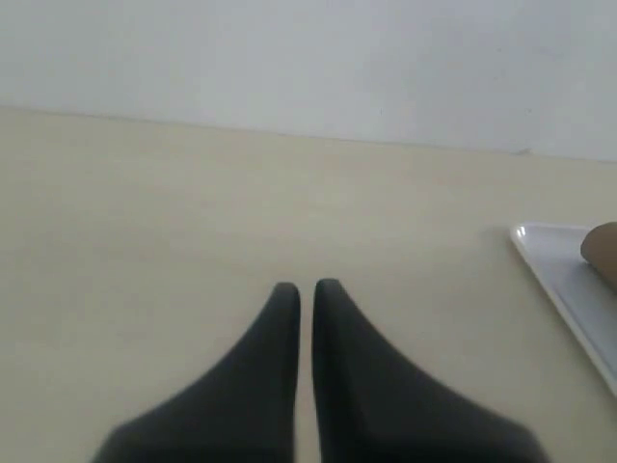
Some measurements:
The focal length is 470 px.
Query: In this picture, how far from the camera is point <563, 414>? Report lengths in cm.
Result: Along the camera's viewing axis, point <563, 414> is 32.3 cm out.
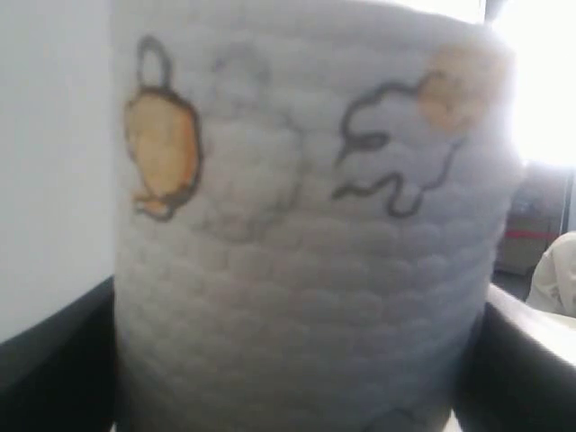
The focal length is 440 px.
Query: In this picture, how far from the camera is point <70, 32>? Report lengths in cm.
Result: Along the camera's viewing axis, point <70, 32> is 72.3 cm out.
